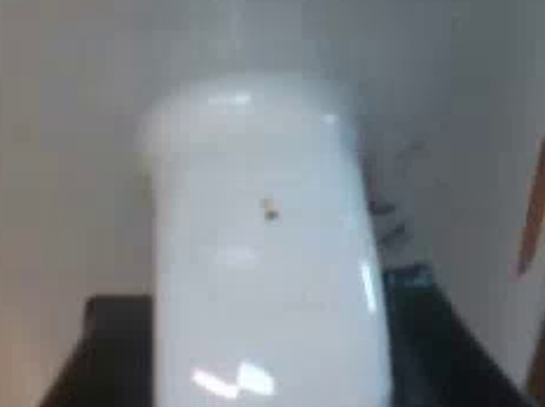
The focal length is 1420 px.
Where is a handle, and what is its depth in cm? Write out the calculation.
Pixel: (270, 326)
Opposite edges: (155, 345), (386, 334)
Apparent size = √((386 − 155)² + (345 − 334)²) = 231 px
Real size ≈ 1.6 cm
Depth = focal length × real size / apparent size = 1420 × 1.6 / 231 = 9.8 cm
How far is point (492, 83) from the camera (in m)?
0.131
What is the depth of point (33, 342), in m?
0.148
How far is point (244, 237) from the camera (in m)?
0.101
